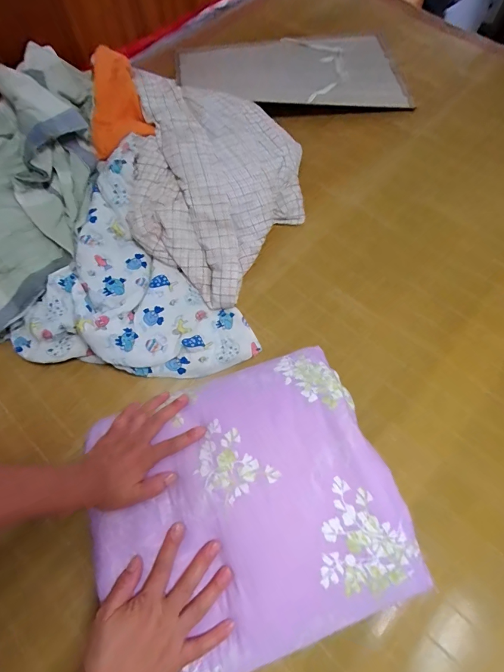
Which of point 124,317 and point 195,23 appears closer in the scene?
point 124,317

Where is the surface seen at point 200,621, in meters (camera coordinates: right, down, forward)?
(-0.055, 0.306, 0.399)

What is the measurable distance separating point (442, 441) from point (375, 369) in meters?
0.151

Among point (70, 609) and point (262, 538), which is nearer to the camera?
point (262, 538)

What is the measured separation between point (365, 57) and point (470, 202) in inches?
21.08

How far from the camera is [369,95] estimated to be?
35.85 inches

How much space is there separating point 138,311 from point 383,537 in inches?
18.69

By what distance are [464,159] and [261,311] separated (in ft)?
1.904

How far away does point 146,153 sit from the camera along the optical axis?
68.8 centimetres

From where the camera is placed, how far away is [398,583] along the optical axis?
0.418 m

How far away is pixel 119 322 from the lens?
594 mm

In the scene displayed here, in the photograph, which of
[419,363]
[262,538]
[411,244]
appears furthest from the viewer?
[411,244]

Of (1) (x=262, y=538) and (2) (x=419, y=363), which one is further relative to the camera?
(2) (x=419, y=363)

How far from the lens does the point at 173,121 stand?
70.9cm

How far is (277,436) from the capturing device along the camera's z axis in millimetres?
457

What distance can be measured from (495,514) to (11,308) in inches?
31.78

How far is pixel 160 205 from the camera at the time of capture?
64.8 cm

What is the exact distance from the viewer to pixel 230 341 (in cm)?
64.3

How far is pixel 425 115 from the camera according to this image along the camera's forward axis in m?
0.923

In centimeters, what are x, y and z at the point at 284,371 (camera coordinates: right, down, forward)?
(4.5, 4.9, 51.4)

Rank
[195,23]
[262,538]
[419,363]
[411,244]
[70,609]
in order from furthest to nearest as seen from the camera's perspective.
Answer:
[195,23], [411,244], [419,363], [70,609], [262,538]

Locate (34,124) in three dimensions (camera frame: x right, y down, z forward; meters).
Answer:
(-0.371, -0.361, 0.635)

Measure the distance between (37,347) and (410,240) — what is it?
0.704m
